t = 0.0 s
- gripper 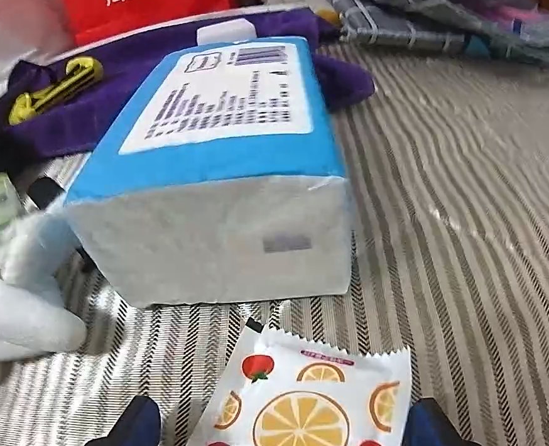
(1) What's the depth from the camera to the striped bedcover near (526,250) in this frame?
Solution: 15.2 centimetres
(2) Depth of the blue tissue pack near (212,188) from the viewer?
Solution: 10.7 centimetres
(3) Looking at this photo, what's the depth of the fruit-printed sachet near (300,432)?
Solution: 10.5 centimetres
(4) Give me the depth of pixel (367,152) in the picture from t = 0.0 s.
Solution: 21.7 centimetres
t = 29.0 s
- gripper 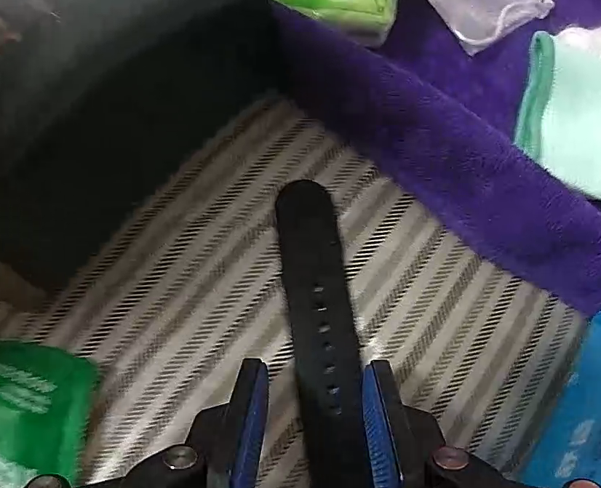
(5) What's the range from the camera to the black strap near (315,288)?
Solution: 13.8 centimetres
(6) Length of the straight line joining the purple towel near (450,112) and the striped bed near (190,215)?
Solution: 8.9 centimetres
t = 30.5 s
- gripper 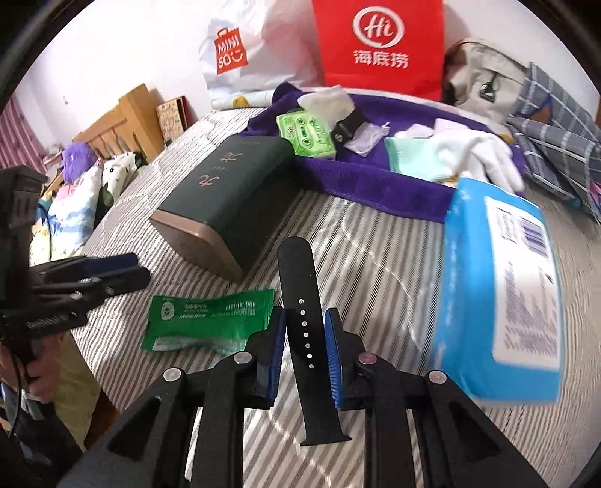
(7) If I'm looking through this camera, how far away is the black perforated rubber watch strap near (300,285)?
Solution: 13.0 centimetres
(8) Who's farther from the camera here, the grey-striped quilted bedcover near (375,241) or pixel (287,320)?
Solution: the grey-striped quilted bedcover near (375,241)
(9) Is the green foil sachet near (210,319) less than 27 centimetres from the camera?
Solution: yep
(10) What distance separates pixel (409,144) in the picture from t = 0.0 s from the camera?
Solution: 22.0 centimetres
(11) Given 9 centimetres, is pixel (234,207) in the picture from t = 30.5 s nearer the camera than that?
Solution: nope
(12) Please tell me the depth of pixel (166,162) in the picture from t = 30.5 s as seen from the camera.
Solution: 34.3 centimetres
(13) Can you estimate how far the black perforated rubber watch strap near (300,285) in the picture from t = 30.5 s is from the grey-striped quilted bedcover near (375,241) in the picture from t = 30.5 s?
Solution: 9.2 centimetres
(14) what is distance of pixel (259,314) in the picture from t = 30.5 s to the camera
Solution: 16.2 centimetres
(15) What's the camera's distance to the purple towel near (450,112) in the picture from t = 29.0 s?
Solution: 12.0 centimetres
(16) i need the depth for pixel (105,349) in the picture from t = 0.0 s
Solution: 13.7 centimetres
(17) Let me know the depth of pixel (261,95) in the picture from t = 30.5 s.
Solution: 36.6 centimetres
